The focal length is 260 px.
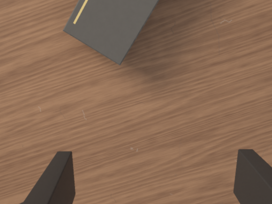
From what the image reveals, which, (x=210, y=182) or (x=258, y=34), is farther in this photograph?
(x=210, y=182)

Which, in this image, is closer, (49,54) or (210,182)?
(49,54)

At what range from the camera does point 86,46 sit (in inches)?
7.98

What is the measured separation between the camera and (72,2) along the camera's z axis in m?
0.194

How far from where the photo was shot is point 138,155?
0.742 ft

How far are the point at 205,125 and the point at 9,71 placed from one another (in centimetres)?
16.5

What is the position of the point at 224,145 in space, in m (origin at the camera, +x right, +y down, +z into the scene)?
(0.075, 0.037, 0.224)

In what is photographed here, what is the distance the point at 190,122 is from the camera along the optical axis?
21.9 centimetres

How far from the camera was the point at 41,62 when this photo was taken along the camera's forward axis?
205 mm

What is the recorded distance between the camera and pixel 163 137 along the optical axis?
222mm

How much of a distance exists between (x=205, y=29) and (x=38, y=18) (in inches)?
5.00

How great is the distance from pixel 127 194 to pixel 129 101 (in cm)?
8.6

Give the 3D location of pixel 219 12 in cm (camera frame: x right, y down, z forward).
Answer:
(6.3, -6.7, 19.7)

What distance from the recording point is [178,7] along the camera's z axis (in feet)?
0.643

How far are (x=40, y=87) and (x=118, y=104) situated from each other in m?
0.064

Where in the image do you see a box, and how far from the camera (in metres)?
(112, 17), 0.174 metres

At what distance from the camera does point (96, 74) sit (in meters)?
0.208
